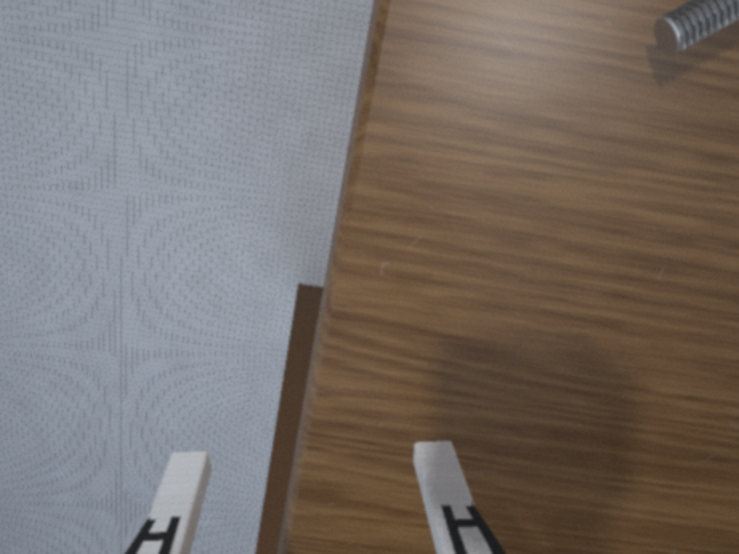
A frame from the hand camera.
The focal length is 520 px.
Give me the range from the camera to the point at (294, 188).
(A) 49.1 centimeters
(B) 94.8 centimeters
(B)
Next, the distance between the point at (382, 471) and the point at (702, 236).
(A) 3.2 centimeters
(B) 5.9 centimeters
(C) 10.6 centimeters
(C)
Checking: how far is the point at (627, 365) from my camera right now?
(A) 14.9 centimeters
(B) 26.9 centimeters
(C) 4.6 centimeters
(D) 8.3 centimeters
(A)
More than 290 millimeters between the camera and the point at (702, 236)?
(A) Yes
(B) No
(B)
